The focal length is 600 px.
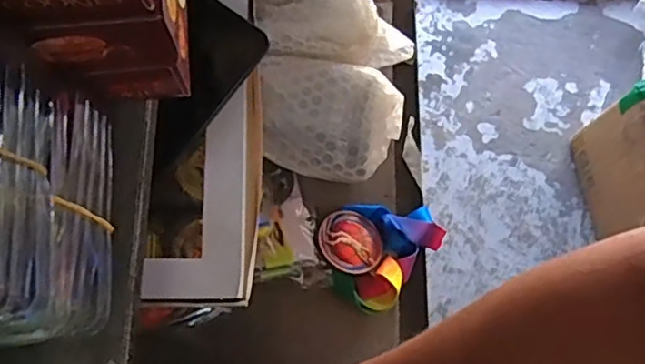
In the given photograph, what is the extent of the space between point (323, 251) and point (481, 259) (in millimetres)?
920

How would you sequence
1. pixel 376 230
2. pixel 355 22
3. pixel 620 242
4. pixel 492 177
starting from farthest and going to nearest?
1. pixel 492 177
2. pixel 376 230
3. pixel 355 22
4. pixel 620 242

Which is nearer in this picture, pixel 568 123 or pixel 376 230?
pixel 376 230

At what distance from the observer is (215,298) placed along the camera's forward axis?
0.39m

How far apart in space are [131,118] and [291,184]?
288mm

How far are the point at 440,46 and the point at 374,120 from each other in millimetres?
1088

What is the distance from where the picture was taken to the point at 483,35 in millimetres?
1547

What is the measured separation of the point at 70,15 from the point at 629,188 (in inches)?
47.63

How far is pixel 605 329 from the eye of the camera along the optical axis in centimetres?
29.9

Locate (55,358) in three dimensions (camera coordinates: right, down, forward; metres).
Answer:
(-0.113, 0.075, 0.256)

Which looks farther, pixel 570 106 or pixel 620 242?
pixel 570 106

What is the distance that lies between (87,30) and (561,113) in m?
1.43

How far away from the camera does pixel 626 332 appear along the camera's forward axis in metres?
0.29

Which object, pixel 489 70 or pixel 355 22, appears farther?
pixel 489 70

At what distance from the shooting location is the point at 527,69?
1538 mm

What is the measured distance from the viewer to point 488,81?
151.6cm

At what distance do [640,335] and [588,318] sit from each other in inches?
0.94

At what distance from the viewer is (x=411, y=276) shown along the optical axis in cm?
58.4

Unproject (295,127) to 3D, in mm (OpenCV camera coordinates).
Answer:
(-23, -46, 509)

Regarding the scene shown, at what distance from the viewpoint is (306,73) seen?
506 mm

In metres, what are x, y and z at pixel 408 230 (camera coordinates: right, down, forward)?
(0.084, 0.047, 0.591)

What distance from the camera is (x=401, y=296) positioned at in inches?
22.87

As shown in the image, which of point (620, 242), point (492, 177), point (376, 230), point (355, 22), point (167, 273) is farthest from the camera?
point (492, 177)
